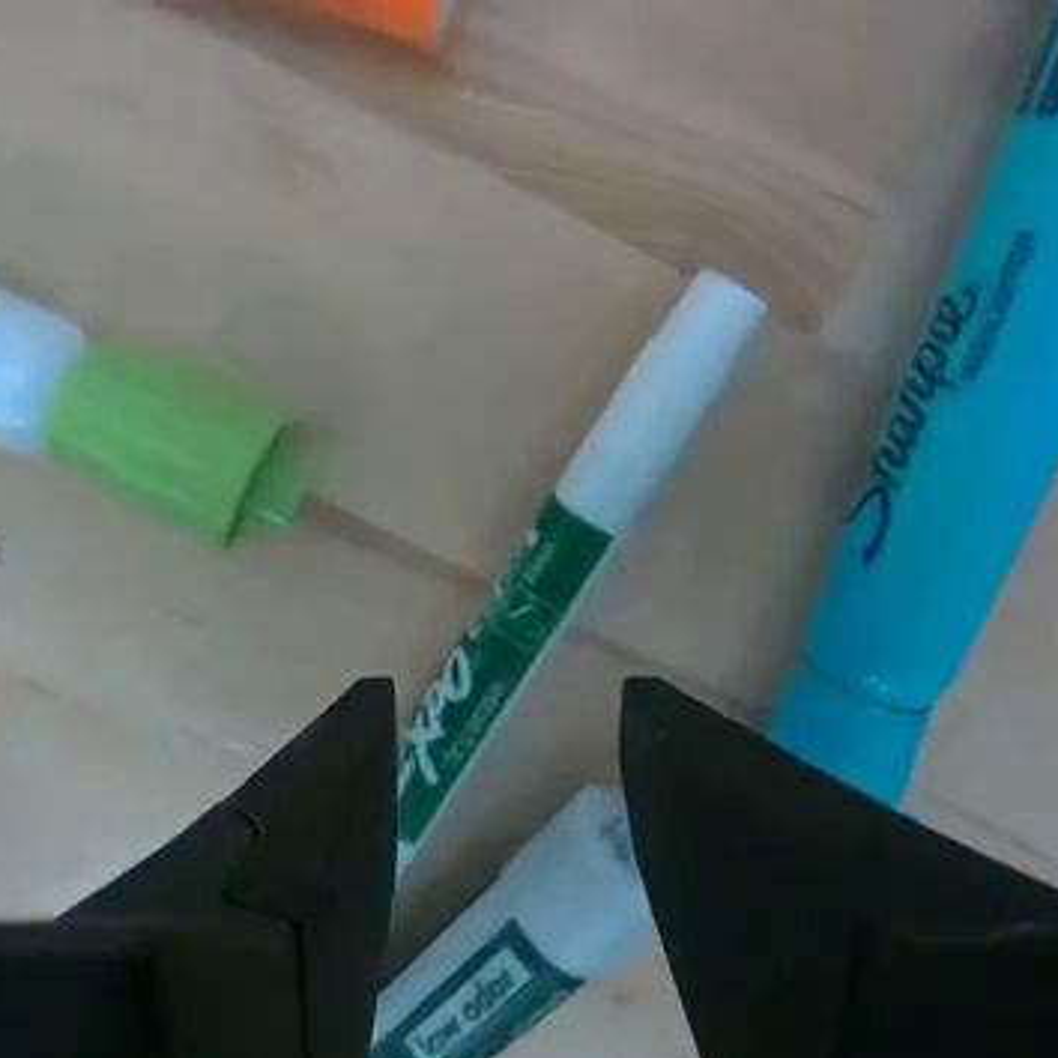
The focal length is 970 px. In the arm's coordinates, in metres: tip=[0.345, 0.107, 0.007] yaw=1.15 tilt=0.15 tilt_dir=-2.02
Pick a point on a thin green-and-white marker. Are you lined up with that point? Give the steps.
Thin green-and-white marker: at (539, 608)
Going straight down, the gripper lands at: (514, 668)
Gap right in the image ≈ 0.003 m
Gap up in the image ≈ 0.009 m
Image right, in the arm's axes = (cos(yaw), sin(yaw)) = (cos(1.15), sin(1.15)) = (0.408, 0.913)
Image up, in the arm's axes = (-sin(yaw), cos(yaw)) = (-0.913, 0.408)
Move = gap right * image right + gap up * image up = 0.003 * (0.408, 0.913) + 0.009 * (-0.913, 0.408) = (-0.007, 0.006) m
Target = tip + move = (0.345, 0.107) + (-0.007, 0.006) = (0.338, 0.113) m
Length of the move = sqrt((-0.007)^2 + 0.006^2) = 0.009 m
Lined up (within 0.02 m)? 0.009 < 0.02, so yes
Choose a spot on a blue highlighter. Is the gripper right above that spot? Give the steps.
Blue highlighter: at (1014, 390)
Going straight down, the gripper lands at: (514, 668)
Gap right in the image ≈ 0.047 m
Gap up in the image ≈ 0.037 m
Image right, in the arm's axes = (cos(yaw), sin(yaw)) = (cos(1.15), sin(1.15)) = (0.408, 0.913)
Image up, in the arm's axes = (-sin(yaw), cos(yaw)) = (-0.913, 0.408)
Move = gap right * image right + gap up * image up = 0.047 * (0.408, 0.913) + 0.037 * (-0.913, 0.408) = (-0.015, 0.058) m
Target = tip + move = (0.345, 0.107) + (-0.015, 0.058) = (0.330, 0.165) m
Length of the move = sqrt((-0.015)^2 + 0.058^2) = 0.060 m
Lined up (within 0.02 m)? 0.060 >= 0.02, so no
